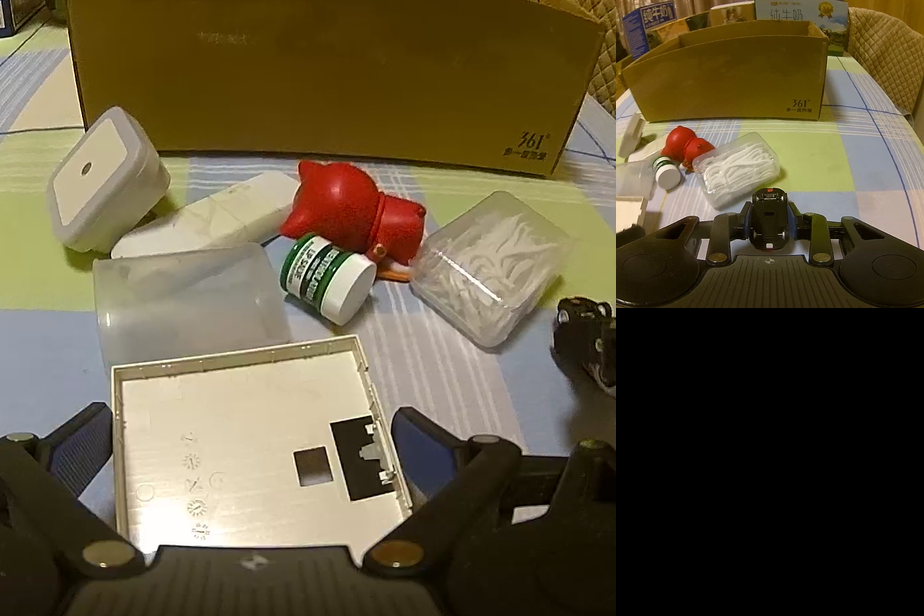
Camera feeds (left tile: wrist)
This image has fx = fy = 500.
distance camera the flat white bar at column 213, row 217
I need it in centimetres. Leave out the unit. 24.1
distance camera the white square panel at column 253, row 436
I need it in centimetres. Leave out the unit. 15.0
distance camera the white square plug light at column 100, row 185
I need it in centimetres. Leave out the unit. 21.7
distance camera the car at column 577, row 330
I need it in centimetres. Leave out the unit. 18.5
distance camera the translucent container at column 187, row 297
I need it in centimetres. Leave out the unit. 19.4
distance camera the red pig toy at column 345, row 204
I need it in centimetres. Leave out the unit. 22.3
